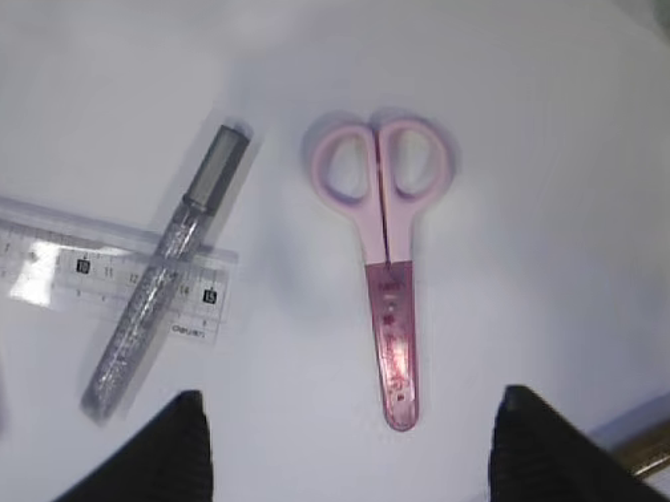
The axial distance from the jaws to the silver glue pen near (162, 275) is 0.132 m.
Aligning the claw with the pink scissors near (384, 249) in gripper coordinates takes 0.017 m right and 0.025 m down.
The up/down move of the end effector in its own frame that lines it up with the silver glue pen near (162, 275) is 0.034 m down.
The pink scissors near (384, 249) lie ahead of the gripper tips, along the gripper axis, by 0.135 m.
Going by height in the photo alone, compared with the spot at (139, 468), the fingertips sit higher.
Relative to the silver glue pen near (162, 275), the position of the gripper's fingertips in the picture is lower.
